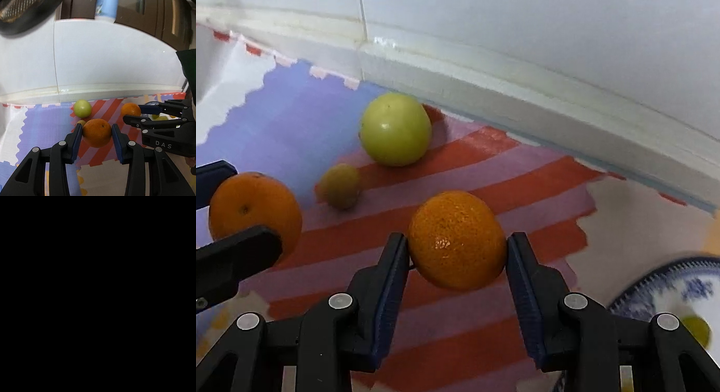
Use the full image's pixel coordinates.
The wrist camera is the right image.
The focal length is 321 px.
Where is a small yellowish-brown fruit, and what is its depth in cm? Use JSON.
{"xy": [341, 185], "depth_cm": 18.4}
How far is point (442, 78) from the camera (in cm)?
22.4
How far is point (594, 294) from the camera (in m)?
0.16
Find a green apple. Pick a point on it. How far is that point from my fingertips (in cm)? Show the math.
Where the fingertips would meet: at (460, 242), depth ≈ 12.9 cm
Green apple: at (395, 129), depth ≈ 19.5 cm
Ahead = object depth − fingertip depth = 19.5 − 12.9 = 6.6 cm
Right of the fingertips ≈ -3.9 cm
Down from the fingertips ≈ -5.2 cm
Total distance = √(ahead² + right² + down²) = √(6.6² + (-3.9)² + (-5.2)²) = 9.3 cm
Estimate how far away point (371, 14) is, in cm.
22.7
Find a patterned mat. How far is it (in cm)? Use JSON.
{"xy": [452, 326], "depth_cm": 15.3}
